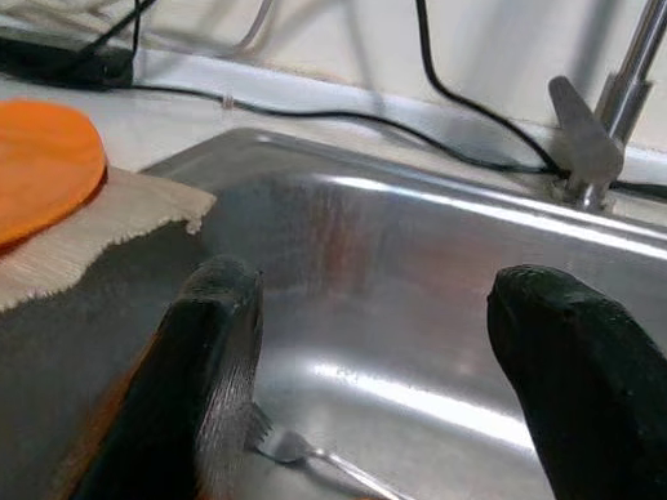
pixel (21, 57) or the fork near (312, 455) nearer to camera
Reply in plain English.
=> The fork near (312, 455), it seems.
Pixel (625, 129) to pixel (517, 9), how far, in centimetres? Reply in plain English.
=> The distance is about 12.6 cm.
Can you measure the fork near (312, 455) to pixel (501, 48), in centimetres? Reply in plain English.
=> That's roughly 33.8 cm.
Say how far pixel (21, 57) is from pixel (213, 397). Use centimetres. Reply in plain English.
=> approx 49.0 cm
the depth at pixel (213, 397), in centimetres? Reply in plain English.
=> Approximately 6.6 cm.
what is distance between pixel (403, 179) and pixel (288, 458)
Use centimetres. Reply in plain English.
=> About 20.9 cm apart.
